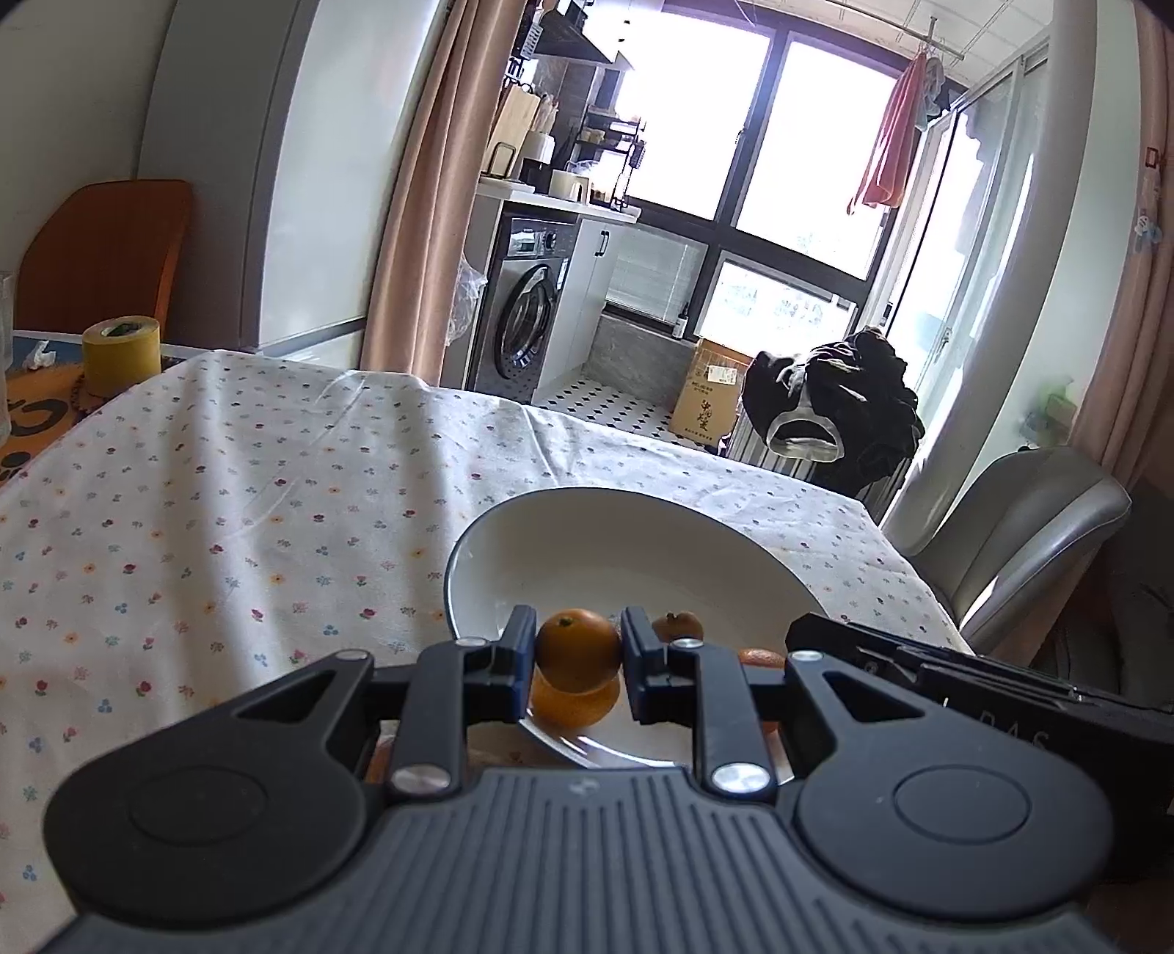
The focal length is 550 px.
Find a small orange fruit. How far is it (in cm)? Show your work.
Location: (577, 654)
Endpoints: (578, 609), (578, 693)
Span in the image = 693 - 609 = 84 px
True span ~ 2.1 cm
Distance = focal length * true span / span in the image = 550 * 2.1 / 84 = 13.8 cm
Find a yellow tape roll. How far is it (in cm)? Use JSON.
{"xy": [128, 356], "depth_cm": 32.9}
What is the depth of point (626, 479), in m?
0.445
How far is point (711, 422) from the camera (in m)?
2.447
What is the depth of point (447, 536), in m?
0.308
